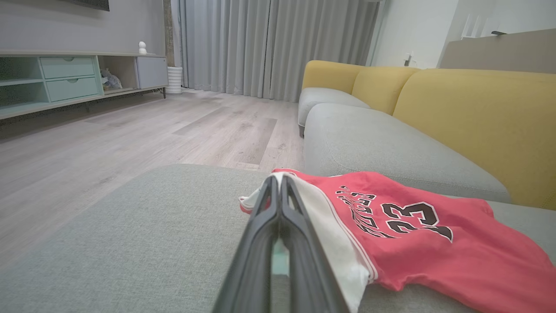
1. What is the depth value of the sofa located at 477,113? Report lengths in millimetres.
802 millimeters
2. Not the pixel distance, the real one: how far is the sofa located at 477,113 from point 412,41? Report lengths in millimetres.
1573 millimeters
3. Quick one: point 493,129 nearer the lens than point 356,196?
No
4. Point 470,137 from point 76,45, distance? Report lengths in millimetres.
2875 millimeters
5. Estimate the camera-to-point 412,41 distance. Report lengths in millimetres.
1948 millimeters
